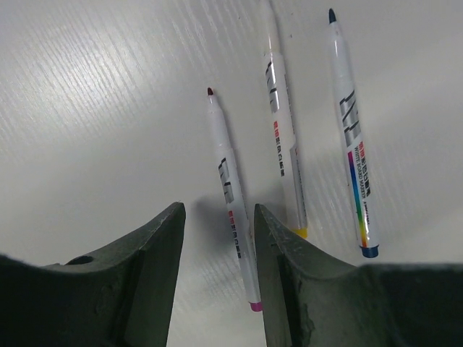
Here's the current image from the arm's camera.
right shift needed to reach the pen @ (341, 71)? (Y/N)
Y
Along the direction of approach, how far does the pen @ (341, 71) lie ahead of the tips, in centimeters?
The pen @ (341, 71) is 5.1 cm ahead.
